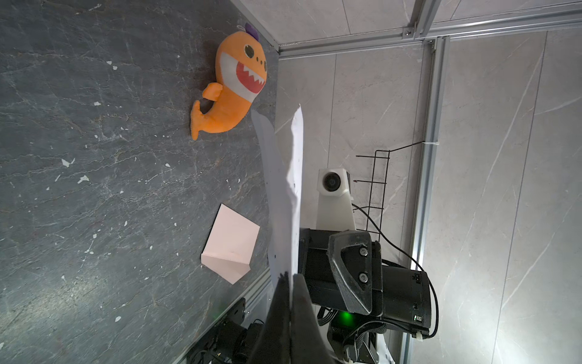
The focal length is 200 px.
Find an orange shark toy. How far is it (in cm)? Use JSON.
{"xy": [241, 61], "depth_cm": 39.2}
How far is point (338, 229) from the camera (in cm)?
23.3
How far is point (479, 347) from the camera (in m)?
0.573
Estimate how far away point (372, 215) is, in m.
0.670
